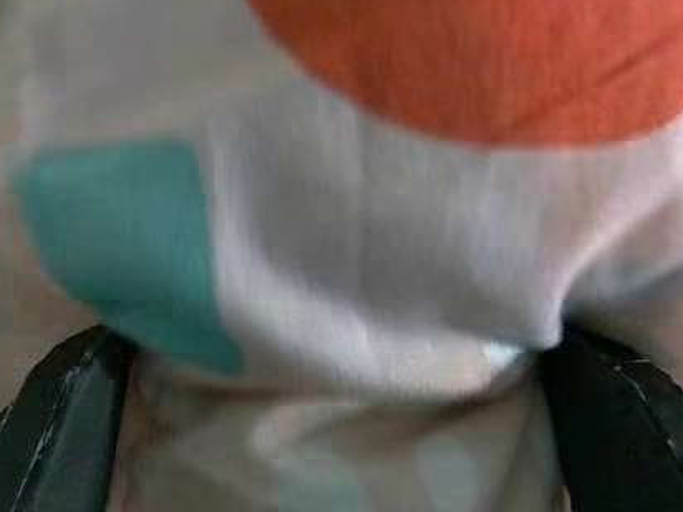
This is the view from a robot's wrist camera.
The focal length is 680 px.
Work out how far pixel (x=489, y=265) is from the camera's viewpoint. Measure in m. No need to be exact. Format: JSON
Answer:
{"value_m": 0.08}
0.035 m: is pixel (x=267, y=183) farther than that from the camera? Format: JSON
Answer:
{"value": true}
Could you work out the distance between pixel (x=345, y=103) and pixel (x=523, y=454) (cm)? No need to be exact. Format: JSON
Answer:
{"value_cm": 6}
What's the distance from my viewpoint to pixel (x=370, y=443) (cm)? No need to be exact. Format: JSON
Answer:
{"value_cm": 9}
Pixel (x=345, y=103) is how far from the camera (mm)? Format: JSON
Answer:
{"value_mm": 69}
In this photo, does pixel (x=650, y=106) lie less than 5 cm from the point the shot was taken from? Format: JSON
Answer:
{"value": false}
